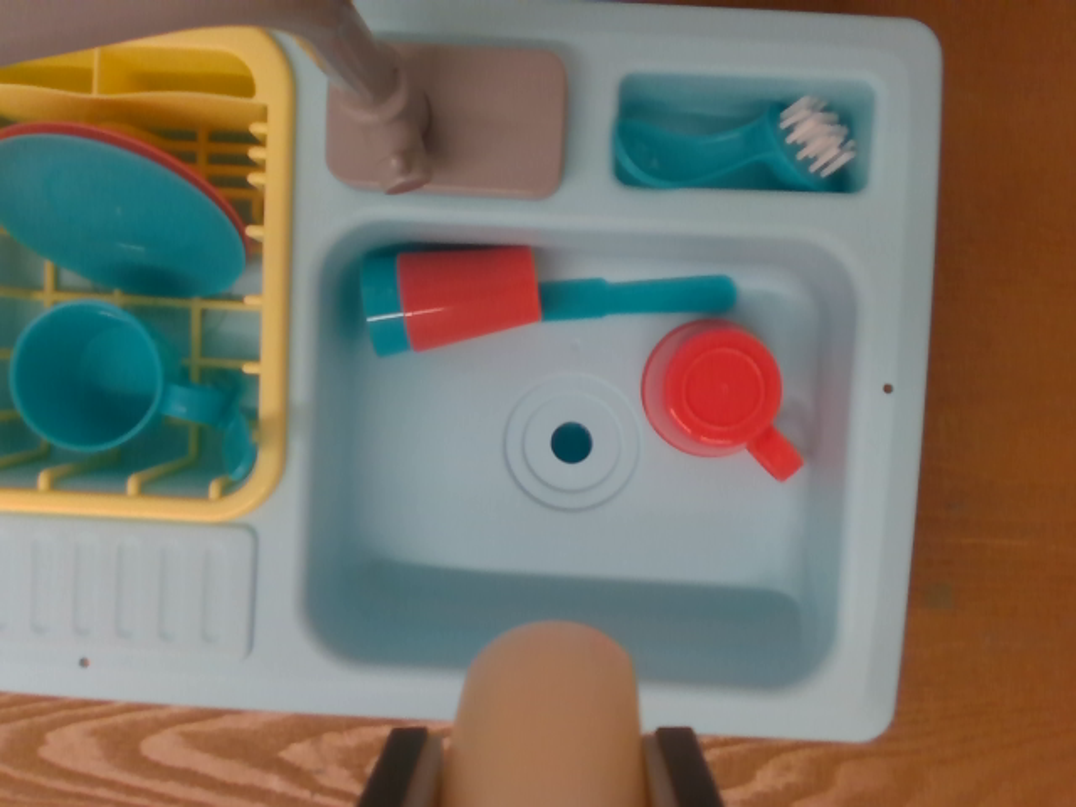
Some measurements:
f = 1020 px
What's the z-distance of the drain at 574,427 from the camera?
44.4 cm
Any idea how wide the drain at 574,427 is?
5.7 cm
